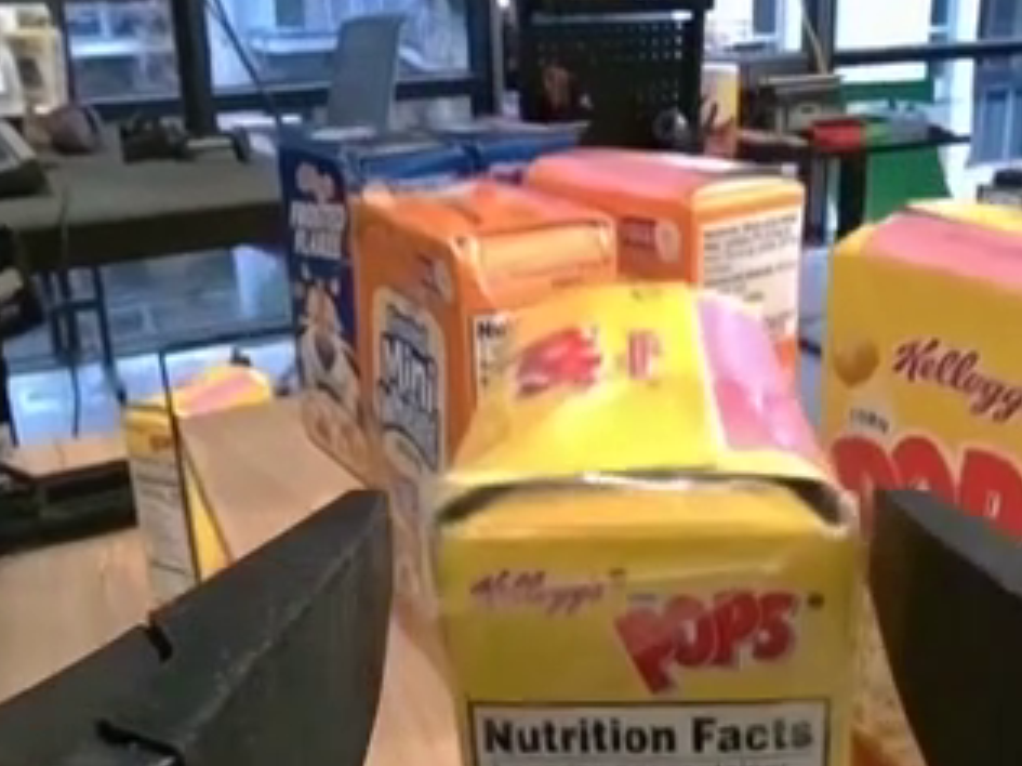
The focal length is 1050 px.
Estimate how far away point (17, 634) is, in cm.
57.0
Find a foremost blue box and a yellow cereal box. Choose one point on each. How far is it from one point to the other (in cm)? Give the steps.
Foremost blue box: at (339, 163), depth ≈ 35.8 cm
Yellow cereal box: at (647, 553), depth ≈ 9.5 cm
Gap across the image ≈ 11.4 cm
Depth gap = 35.8 − 9.5 = 26.3 cm
Straight-line distance = √(gap across the image² + depth gap²) = √(11.4² + 26.3²) = 28.7 cm
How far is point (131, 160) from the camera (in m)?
1.290
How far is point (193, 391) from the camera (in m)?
0.564
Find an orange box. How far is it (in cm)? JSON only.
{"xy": [705, 212], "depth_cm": 25.9}
